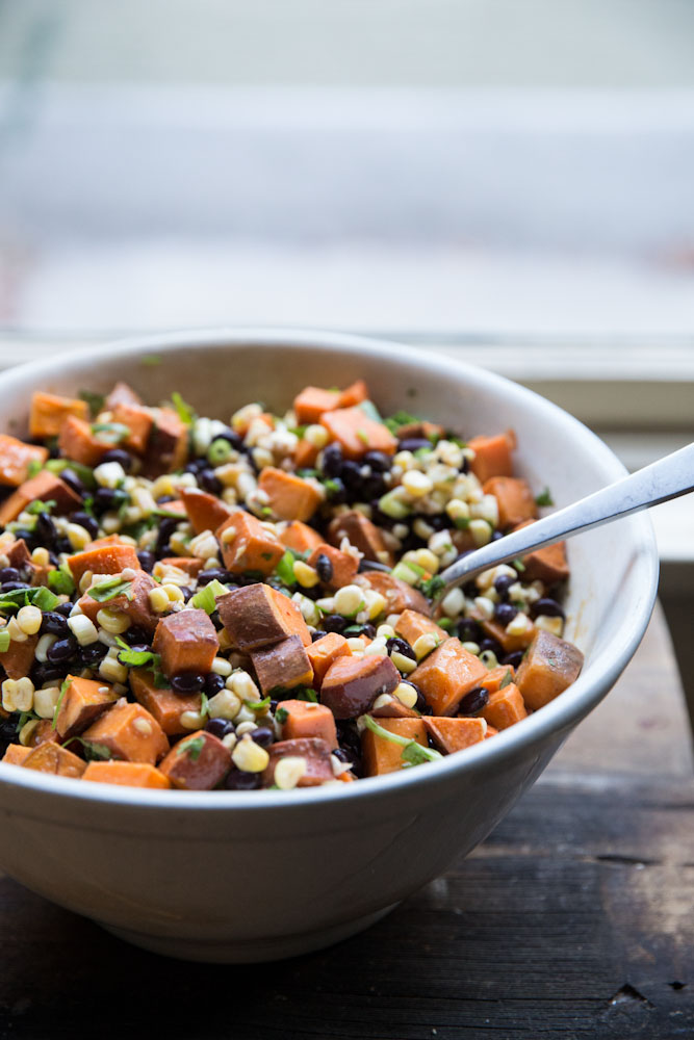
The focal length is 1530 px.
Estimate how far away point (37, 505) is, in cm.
59.2
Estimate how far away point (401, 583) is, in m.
0.573
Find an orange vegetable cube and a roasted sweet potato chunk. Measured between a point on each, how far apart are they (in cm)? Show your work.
Orange vegetable cube: pixel (126, 774), depth ≈ 46.4 cm
Roasted sweet potato chunk: pixel (260, 617), depth ≈ 51.0 cm
Offset across the image ≈ 5.9 cm
Depth offset = 51.0 − 46.4 = 4.6 cm
Distance = √(offset across the image² + depth offset²) = √(5.9² + 4.6²) = 7.5 cm
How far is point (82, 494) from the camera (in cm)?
61.5
